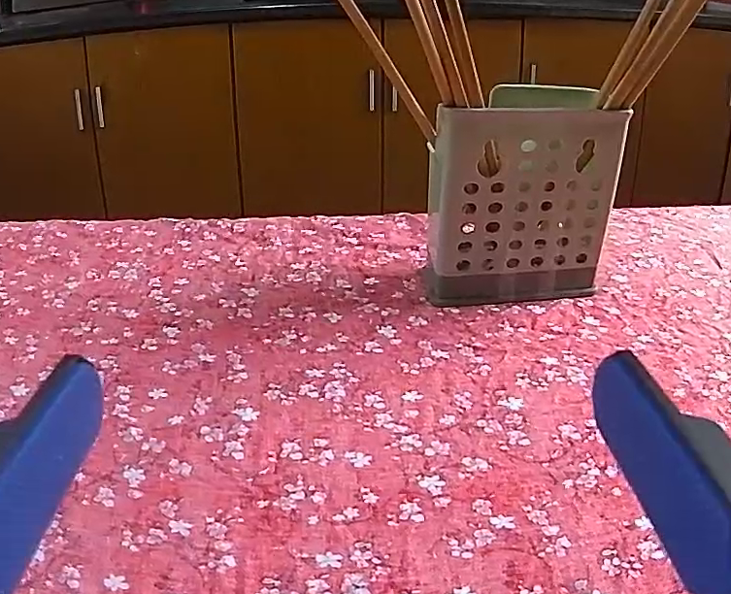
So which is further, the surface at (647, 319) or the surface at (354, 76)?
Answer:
surface at (354, 76)
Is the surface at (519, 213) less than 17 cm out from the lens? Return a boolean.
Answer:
false
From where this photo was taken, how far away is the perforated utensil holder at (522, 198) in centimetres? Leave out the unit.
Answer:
38.3
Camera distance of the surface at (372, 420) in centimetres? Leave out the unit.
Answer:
32.2
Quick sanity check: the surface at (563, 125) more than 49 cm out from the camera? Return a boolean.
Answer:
false
